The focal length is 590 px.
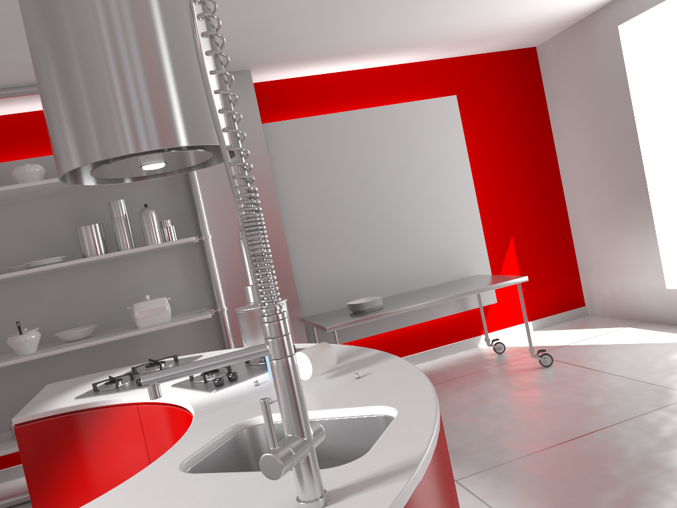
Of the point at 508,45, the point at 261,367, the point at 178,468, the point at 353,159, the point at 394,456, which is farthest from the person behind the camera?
the point at 508,45

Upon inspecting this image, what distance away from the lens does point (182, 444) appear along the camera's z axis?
133 cm

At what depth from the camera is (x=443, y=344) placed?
17.1ft

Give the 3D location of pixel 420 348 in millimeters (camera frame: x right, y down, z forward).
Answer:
(722, 827, 5146)

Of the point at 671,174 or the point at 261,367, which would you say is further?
the point at 671,174

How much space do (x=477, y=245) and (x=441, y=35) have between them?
172 centimetres

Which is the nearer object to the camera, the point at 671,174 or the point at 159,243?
the point at 159,243

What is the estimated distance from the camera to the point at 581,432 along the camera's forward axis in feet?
9.98

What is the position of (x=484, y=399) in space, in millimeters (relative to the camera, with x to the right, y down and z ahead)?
(961, 956, 3863)

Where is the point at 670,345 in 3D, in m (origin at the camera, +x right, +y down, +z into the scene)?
(2.36, 0.65, 4.18)

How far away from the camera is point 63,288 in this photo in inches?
161

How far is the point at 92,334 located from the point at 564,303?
4.13 m

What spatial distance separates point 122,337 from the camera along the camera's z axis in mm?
3640

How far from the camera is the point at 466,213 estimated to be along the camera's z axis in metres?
4.96

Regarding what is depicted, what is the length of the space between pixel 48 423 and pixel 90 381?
40 centimetres

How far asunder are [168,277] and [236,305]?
53 centimetres

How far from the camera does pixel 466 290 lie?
414 cm

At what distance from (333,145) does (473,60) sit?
171 cm

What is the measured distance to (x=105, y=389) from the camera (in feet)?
6.98

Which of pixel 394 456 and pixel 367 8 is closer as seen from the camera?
pixel 394 456

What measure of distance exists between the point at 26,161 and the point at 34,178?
1.51 ft

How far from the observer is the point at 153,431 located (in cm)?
192

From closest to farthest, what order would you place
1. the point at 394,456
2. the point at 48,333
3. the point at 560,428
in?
the point at 394,456 < the point at 560,428 < the point at 48,333
